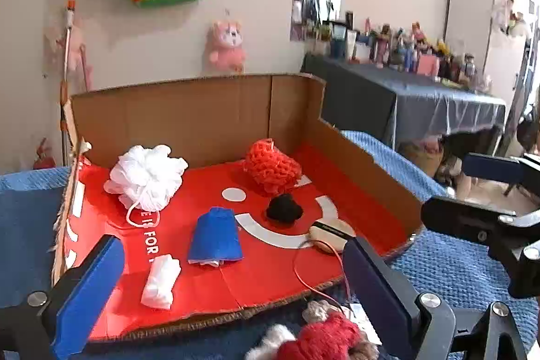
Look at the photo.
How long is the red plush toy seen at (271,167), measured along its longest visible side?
That's around 78 mm.

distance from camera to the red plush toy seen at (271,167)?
The depth is 368 mm.

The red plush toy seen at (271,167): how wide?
Something like 53 mm.

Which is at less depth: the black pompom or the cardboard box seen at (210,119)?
The black pompom is nearer.

